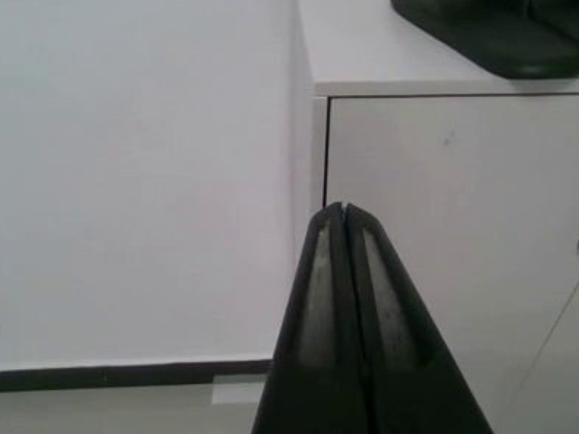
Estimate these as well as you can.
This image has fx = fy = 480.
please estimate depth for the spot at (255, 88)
54.5 centimetres.

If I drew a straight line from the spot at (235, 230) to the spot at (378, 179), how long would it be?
36.4 centimetres.

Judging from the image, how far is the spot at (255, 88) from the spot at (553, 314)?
38.5 centimetres.

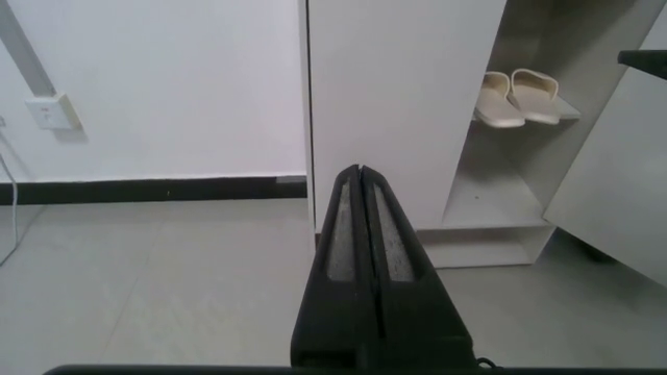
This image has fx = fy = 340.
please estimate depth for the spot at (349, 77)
43.1 centimetres.

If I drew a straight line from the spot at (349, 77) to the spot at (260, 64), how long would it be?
28.6 centimetres.

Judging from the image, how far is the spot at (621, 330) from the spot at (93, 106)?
109.0 centimetres.

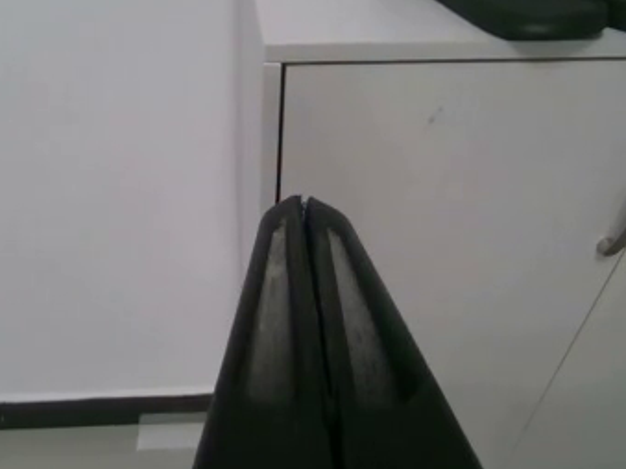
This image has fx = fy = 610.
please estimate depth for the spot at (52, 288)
67.0 centimetres.

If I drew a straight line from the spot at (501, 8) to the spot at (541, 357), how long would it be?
28.0 centimetres.

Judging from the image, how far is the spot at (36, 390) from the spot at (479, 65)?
71.9 centimetres.

